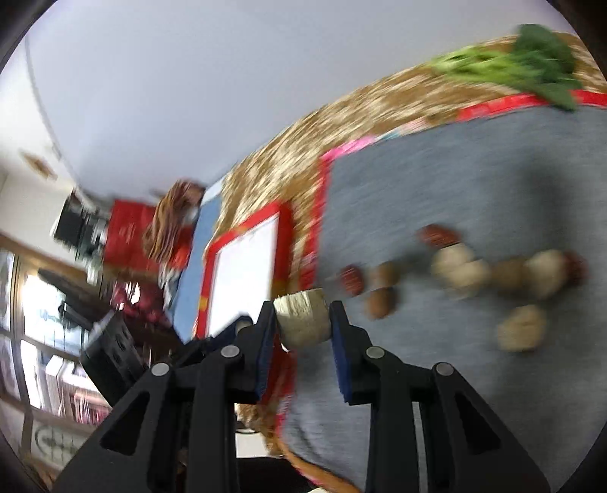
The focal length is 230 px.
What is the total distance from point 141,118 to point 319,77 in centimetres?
43.2

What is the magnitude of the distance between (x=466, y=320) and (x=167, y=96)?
56.2cm

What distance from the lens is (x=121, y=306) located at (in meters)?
0.83

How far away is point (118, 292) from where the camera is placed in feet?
2.73

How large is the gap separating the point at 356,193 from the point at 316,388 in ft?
0.64

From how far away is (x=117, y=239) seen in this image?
72.0 cm

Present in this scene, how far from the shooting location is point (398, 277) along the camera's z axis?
0.18 meters

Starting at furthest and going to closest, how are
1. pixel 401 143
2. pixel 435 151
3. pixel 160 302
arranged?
pixel 160 302 → pixel 401 143 → pixel 435 151

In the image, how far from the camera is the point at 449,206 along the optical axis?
0.513 feet

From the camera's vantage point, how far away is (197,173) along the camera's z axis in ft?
2.18

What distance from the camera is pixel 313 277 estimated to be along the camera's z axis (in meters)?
0.24

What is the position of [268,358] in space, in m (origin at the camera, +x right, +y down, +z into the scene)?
(-0.013, 0.041, 0.082)

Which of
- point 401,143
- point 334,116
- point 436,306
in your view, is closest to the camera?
point 436,306

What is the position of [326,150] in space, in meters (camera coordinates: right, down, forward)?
(0.034, -0.135, 0.291)

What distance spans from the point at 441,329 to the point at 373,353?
0.10 meters

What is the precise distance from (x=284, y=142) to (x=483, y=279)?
0.37m

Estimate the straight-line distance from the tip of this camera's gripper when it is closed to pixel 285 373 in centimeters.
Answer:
13.3

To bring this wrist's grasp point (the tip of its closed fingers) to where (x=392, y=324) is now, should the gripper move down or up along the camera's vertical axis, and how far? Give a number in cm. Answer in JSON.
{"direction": "down", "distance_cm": 2.1}

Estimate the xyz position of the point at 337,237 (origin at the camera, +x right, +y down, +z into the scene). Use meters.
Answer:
(0.036, -0.014, 0.233)

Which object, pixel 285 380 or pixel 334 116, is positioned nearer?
pixel 285 380

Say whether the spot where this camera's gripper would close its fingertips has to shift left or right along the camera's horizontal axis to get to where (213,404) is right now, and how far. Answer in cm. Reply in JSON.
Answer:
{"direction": "left", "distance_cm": 2.5}

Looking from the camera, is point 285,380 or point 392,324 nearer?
point 392,324

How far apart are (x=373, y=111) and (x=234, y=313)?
0.36 metres

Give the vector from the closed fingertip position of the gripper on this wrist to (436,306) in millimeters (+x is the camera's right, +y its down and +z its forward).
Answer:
(98, 4, 19)

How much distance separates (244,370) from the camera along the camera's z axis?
0.230 feet

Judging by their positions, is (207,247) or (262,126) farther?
(207,247)

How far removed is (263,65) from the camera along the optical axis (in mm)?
267
